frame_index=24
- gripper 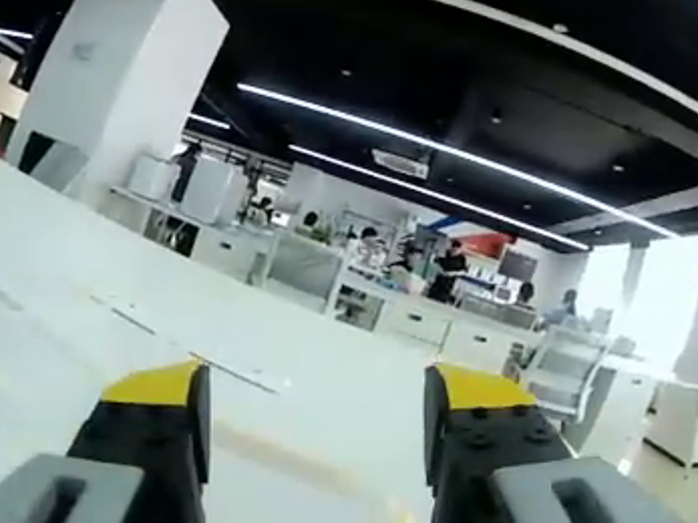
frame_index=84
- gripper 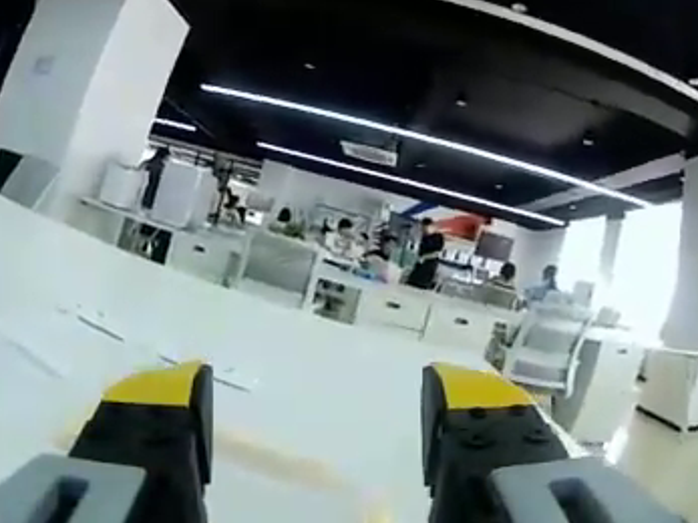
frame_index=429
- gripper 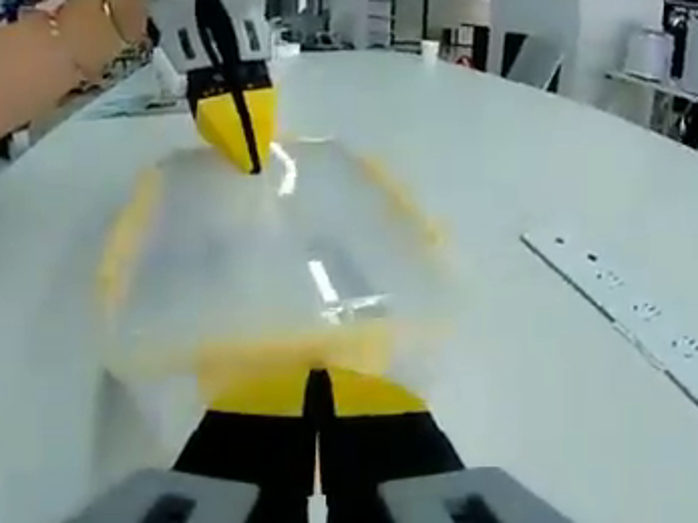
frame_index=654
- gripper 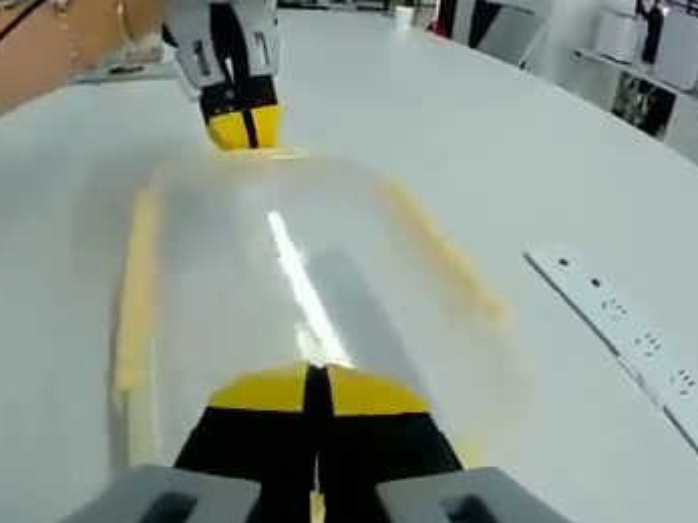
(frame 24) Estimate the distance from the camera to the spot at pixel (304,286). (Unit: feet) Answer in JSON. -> {"result_ft": 7.9}
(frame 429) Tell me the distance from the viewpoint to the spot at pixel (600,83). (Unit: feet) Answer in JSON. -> {"result_ft": 7.8}
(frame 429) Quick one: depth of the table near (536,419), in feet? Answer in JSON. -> {"result_ft": 0.6}
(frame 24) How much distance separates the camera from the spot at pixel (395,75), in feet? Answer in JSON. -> {"result_ft": 12.4}
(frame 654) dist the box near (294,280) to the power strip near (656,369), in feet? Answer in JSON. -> {"result_ft": 0.9}
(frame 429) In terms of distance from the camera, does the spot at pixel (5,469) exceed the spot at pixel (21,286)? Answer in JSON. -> {"result": false}
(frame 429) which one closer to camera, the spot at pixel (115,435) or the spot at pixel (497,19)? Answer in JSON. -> {"result": "spot at pixel (115,435)"}
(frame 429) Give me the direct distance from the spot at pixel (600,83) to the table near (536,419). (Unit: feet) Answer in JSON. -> {"result_ft": 9.8}
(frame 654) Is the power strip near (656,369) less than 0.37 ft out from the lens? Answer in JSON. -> {"result": false}
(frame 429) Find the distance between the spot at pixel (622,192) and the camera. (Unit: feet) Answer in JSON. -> {"result_ft": 1.4}
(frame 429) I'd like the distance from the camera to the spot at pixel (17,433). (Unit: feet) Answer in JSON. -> {"result_ft": 0.5}
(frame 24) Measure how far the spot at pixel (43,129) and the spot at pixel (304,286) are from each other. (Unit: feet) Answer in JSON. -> {"result_ft": 8.0}
